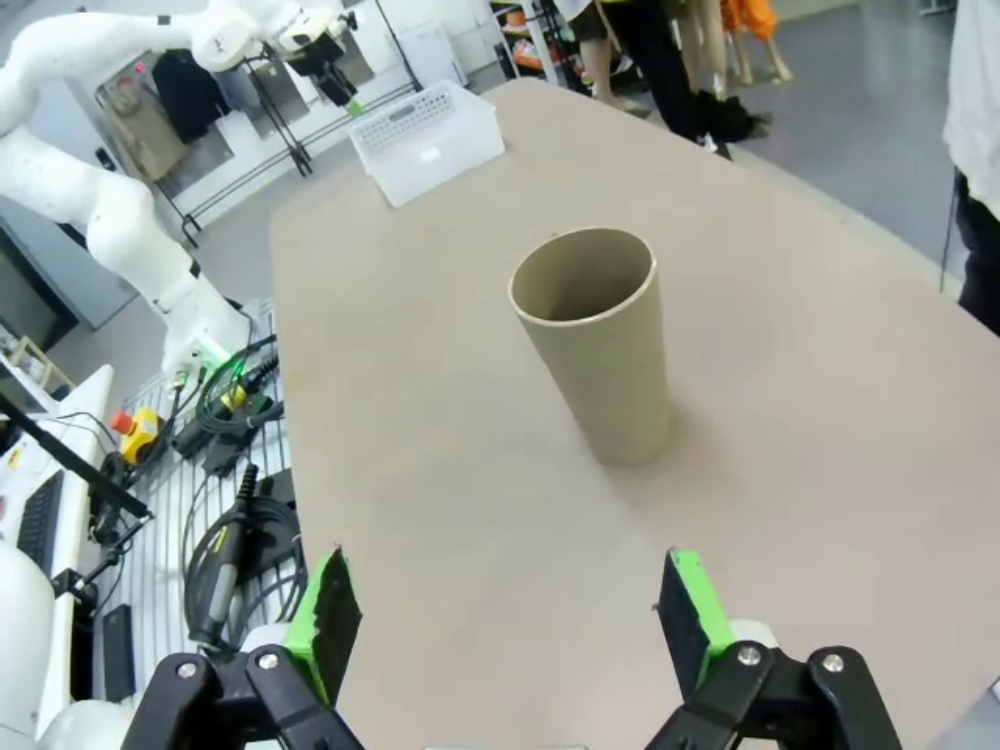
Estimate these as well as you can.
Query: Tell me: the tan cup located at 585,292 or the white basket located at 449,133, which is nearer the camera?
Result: Should be the tan cup.
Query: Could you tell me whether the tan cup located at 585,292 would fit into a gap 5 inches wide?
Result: yes
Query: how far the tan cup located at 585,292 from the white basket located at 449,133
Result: ~504 millimetres
